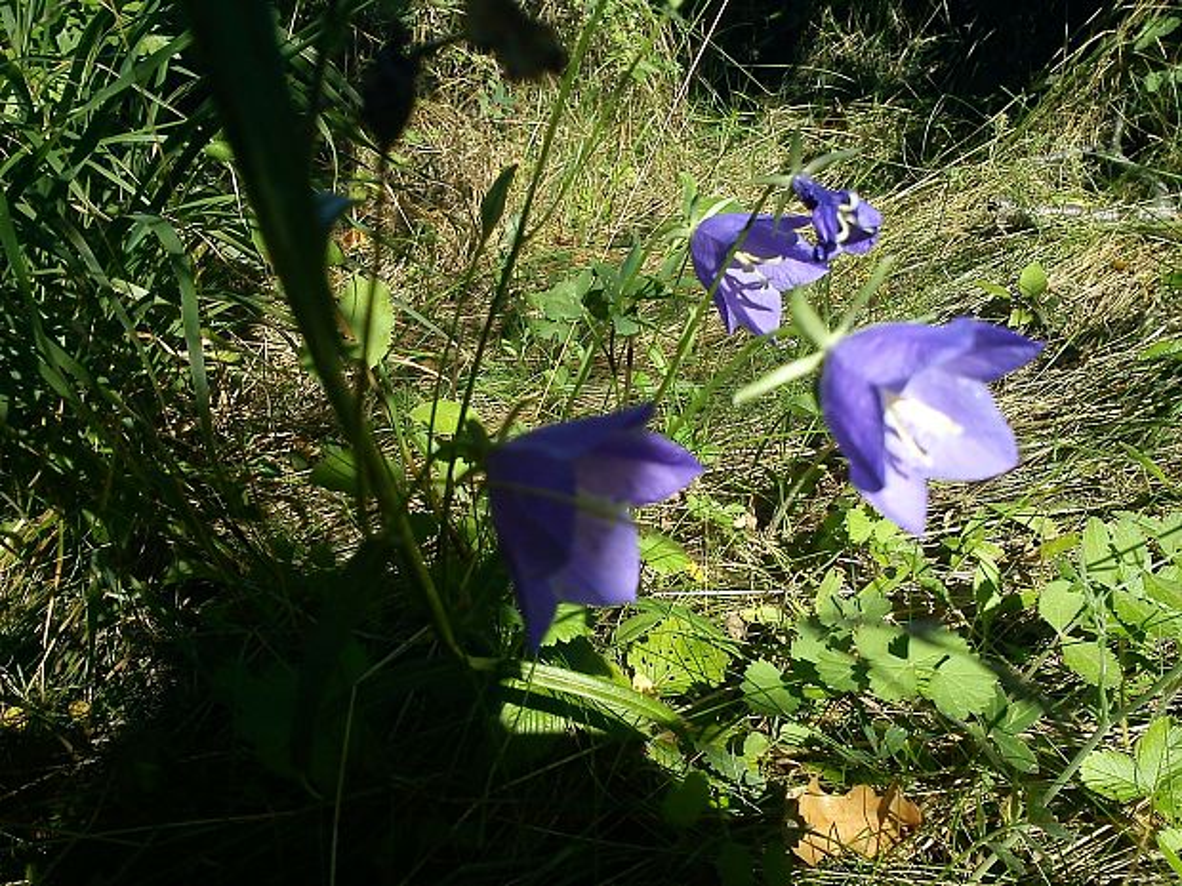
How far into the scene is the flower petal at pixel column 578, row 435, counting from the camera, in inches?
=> I'd estimate 9.1 in.
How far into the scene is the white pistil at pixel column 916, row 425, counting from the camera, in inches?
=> I'd estimate 10.1 in.
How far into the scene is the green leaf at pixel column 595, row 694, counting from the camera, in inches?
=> I'd estimate 12.4 in.
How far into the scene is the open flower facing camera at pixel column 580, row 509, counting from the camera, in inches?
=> I'd estimate 9.1 in.
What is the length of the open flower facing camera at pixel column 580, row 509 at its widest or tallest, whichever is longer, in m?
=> That's around 0.042 m.
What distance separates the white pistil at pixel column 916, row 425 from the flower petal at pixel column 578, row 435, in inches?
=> Straight line: 2.5 in.
